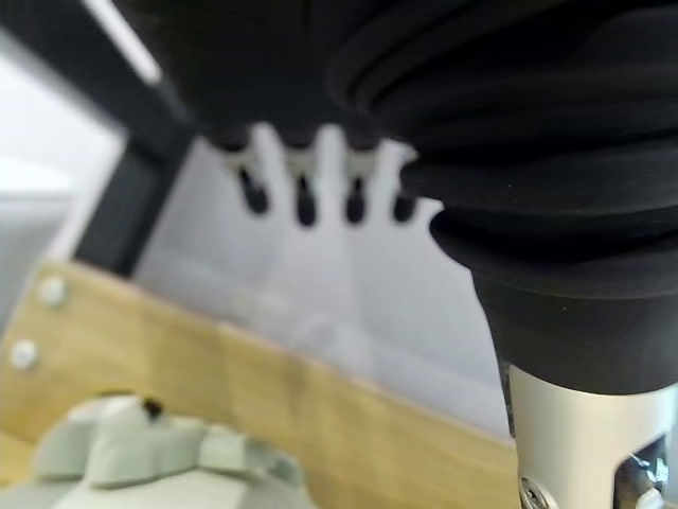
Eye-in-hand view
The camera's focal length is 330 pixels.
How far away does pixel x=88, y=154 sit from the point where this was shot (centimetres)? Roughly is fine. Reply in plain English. Pixel x=88, y=154 has a depth from the camera of 22 centimetres.
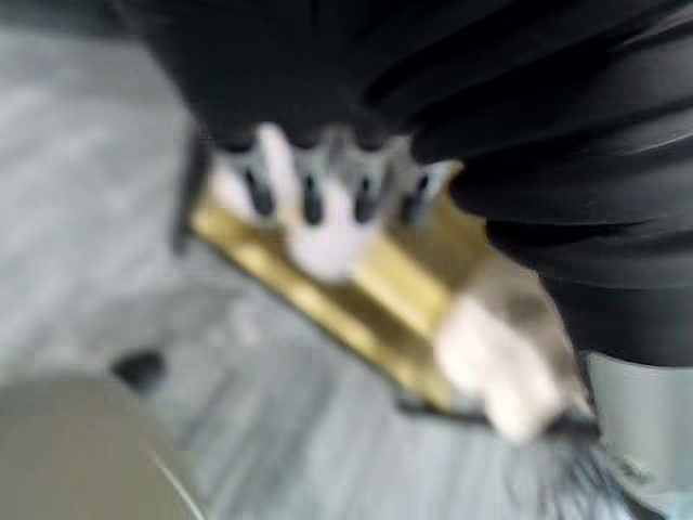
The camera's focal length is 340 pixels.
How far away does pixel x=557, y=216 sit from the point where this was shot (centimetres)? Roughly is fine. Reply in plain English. Pixel x=557, y=216 has a depth from the camera of 8 centimetres.
